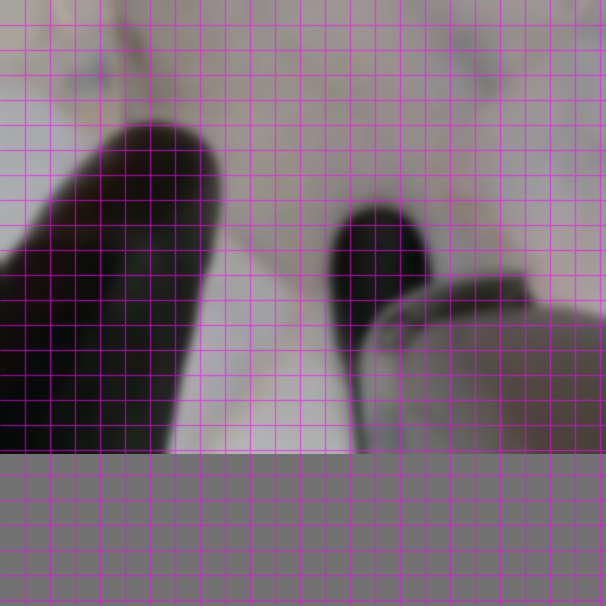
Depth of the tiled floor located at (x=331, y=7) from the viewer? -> approximately 63.0 cm
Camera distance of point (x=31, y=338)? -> approximately 6.7 cm
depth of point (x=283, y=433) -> approximately 64.5 cm
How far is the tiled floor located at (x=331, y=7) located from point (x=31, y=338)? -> approximately 58.8 cm
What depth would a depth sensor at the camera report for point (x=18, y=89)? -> approximately 64.6 cm
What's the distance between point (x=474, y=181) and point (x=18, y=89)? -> approximately 32.4 cm
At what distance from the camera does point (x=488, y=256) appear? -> approximately 63.4 cm
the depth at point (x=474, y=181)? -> approximately 63.3 cm
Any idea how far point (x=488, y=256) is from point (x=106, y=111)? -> approximately 28.6 cm
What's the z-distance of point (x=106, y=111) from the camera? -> approximately 64.3 cm
